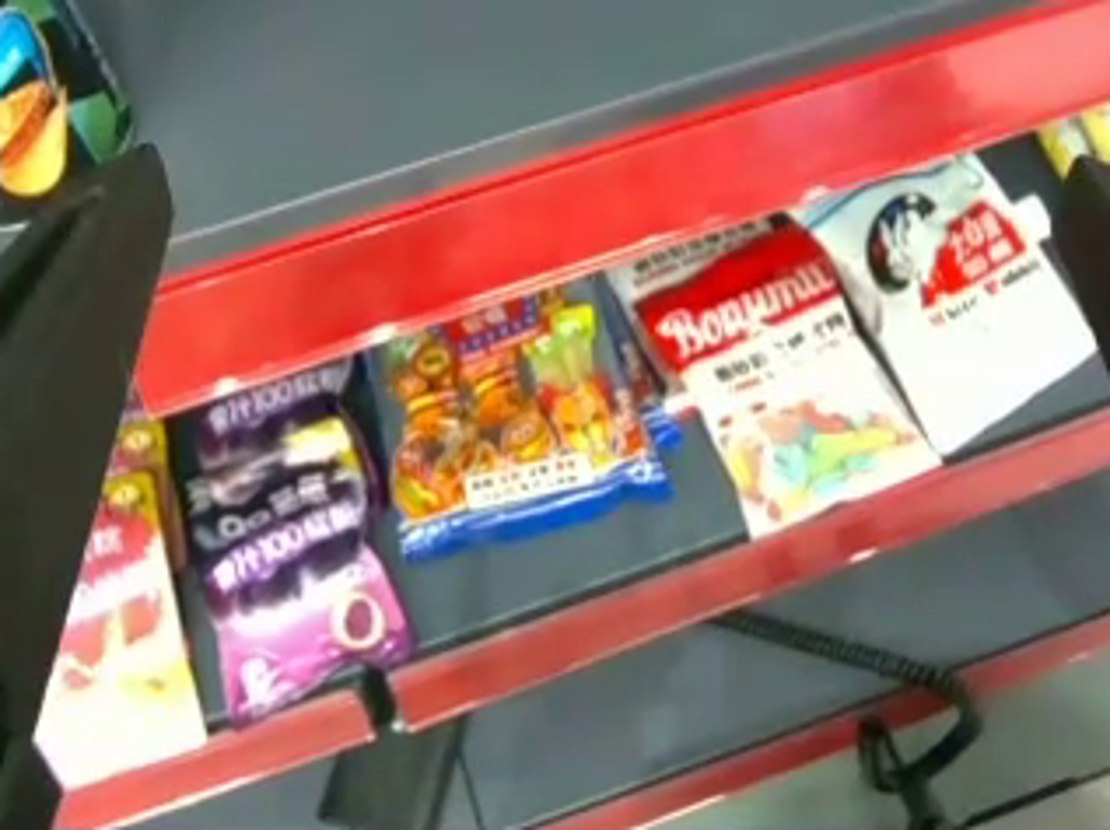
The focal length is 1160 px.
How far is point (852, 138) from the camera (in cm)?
35.1
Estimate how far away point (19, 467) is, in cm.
9.0
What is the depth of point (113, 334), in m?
0.114
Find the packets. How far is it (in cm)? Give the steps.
Location: (765, 351)
Opposite edges: (718, 257), (847, 498)
Size in pixels = sqrt((847 - 718)^2 + (498 - 257)^2) = 273 px
Real size ≈ 16.7 cm
Depth = focal length * real size / size in pixels = 1160 * 16.7 / 273 = 71.0 cm
